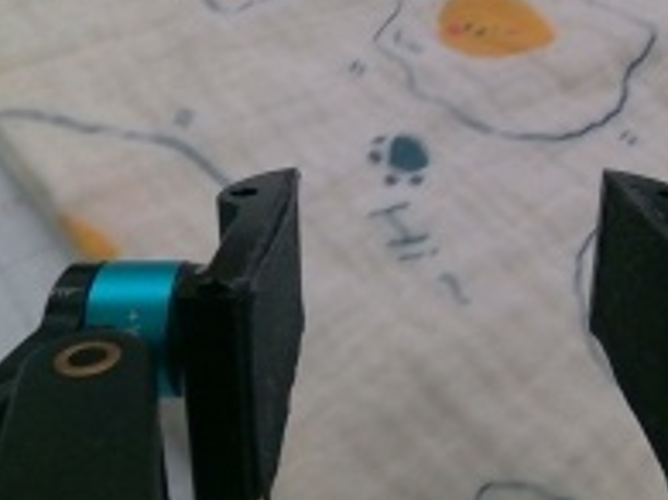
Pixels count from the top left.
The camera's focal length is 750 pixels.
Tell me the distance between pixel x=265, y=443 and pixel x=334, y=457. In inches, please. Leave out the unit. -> 2.2
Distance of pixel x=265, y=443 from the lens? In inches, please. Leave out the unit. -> 3.1
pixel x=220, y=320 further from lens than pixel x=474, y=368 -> Nope.
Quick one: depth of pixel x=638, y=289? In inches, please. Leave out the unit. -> 3.5
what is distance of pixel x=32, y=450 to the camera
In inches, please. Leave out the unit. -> 2.3
